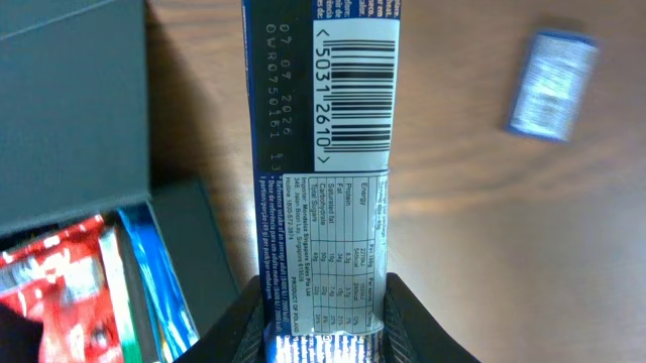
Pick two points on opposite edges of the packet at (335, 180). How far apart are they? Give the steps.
True span ≈ 3.0 cm
Edges: (254, 180), (387, 180)
Apparent span = 387 - 254 = 133 px
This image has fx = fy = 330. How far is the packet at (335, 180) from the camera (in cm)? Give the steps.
Depth = focal length · true span / apparent span = 330 · 3.0 / 133 = 7.4 cm
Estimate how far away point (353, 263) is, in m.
0.077
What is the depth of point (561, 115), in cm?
24.5
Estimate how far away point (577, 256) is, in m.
0.287
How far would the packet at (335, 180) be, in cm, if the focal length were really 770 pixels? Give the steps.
Depth = focal length · true span / apparent span = 770 · 3.0 / 133 = 17.4 cm
